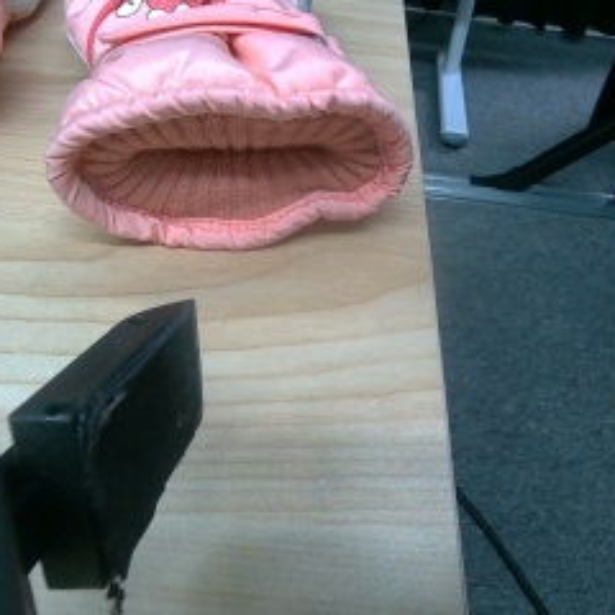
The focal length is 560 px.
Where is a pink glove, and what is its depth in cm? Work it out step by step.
Location: (229, 139)
Endpoints: (60, 124), (403, 124)
Apparent size = 403 − 60 = 343 px
Physical size ≈ 8.9 cm
Distance from the camera = focal length × physical size / apparent size = 560 × 8.9 / 343 = 14.5 cm
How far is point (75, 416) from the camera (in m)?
0.061
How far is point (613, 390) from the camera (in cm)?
92.7
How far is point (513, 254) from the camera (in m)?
1.131
